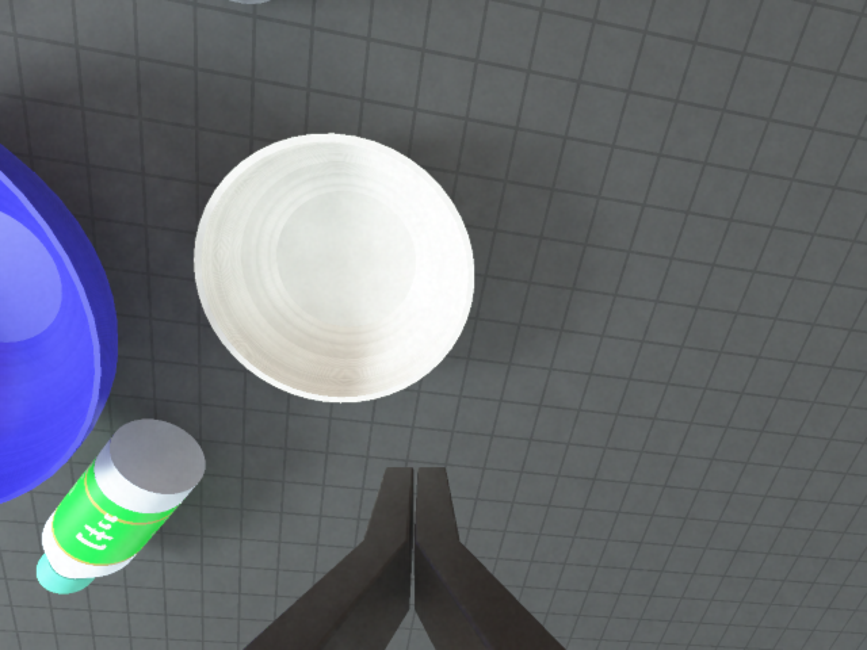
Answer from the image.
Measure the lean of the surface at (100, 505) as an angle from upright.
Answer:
73°
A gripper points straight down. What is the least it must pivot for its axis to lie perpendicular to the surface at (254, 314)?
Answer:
54°
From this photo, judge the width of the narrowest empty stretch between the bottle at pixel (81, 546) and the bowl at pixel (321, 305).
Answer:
0.08 m
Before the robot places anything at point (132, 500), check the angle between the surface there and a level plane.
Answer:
7°
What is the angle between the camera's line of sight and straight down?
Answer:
21°
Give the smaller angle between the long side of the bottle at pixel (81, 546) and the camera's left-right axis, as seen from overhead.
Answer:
48°
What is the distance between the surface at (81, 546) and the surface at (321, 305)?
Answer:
0.17 m
